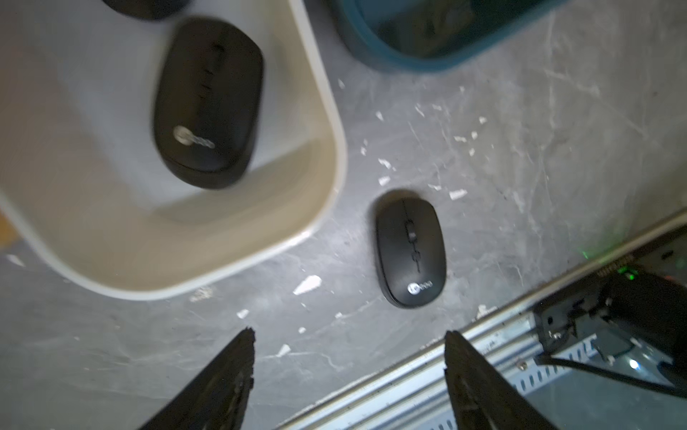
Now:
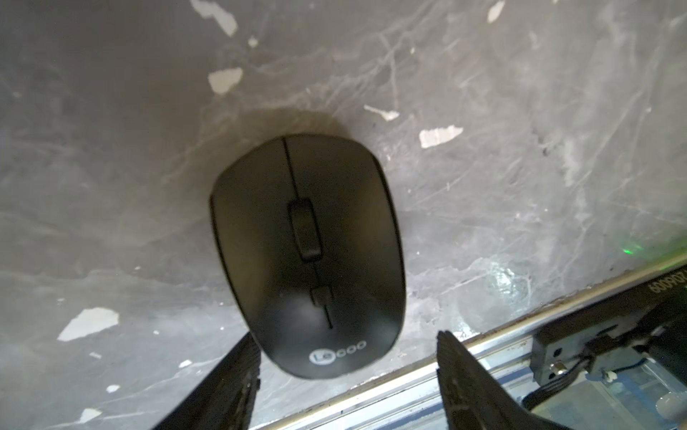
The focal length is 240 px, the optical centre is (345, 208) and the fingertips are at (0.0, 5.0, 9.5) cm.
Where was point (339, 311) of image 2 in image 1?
[422, 265]
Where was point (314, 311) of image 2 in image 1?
[413, 263]
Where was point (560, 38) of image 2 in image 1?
[498, 156]
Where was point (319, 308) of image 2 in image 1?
[415, 261]
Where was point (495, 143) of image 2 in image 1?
[481, 195]
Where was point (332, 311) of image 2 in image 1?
[420, 264]
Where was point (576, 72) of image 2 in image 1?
[508, 167]
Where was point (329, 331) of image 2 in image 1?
[418, 273]
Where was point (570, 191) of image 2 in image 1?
[524, 215]
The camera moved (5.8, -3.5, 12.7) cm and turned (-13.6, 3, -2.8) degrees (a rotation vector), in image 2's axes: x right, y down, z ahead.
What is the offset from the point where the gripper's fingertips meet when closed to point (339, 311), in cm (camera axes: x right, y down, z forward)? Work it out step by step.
In image 1: (422, 265)
Lens distortion: small
With the camera's turn undone = (422, 265) rotated by (13.6, -3, 2.8) degrees = (405, 210)
Parallax in y = 210 - 311 = -101 px
Pixels from centre = 210 - 208 = 2 px
Depth = (focal length × move down - pixels from centre × move ahead) / parallax = (240 × (-3.5) - 2 × 12.7) / (-101) = (-840 - 25.4) / (-101) = -865.4 / (-101) = 8.6 cm
Right of the camera ≈ -0.2 cm
Down from the camera ≈ 3.4 cm
From the fingertips = (right, down, depth) - fingertips = (-0.2, 3.4, 8.6) - (0.0, 5.0, 9.5) = (-0.2, -1.6, -0.9) cm
Is that point where the fingertips would close? no
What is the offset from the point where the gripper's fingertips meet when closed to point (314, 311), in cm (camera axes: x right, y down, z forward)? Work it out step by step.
In image 1: (413, 263)
Lens distortion: small
With the camera's turn undone = (413, 263) rotated by (13.6, -3, 2.8) degrees = (397, 208)
Parallax in y = 208 - 311 = -103 px
Pixels from centre = 208 - 208 = 0 px
Depth = (focal length × move down - pixels from centre × move ahead) / parallax = (240 × (-3.5) - 0 × 12.7) / (-103) = (-840 - 0) / (-103) = -840 / (-103) = 8.2 cm
Right of the camera ≈ -1.1 cm
Down from the camera ≈ 3.3 cm
From the fingertips = (right, down, depth) - fingertips = (-1.1, 3.3, 8.2) - (0.0, 5.0, 9.5) = (-1.1, -1.7, -1.3) cm
Is that point where the fingertips would close? no
